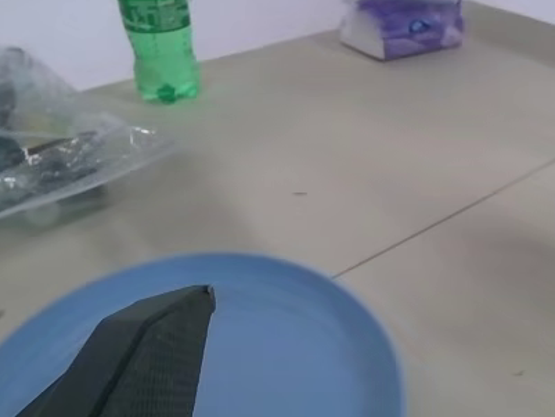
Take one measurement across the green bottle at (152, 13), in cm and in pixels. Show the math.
True size: about 6.2 cm
Edges: (122, 20), (188, 5)
Apparent size = sqrt((188 - 122)^2 + (20 - 5)^2) = 68 px
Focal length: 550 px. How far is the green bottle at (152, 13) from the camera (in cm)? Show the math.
Depth = focal length * true size / apparent size = 550 * 6.2 / 68 = 50.1 cm
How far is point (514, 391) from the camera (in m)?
0.270
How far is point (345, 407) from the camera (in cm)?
25.6
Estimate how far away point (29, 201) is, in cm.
33.4
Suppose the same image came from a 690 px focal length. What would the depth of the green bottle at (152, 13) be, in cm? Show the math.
Depth = focal length * true size / apparent size = 690 * 6.2 / 68 = 62.9 cm
